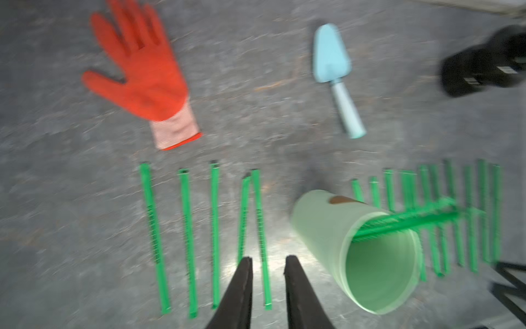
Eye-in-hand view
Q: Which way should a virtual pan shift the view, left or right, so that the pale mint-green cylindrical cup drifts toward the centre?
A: Right
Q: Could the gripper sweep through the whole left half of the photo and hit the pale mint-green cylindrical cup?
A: No
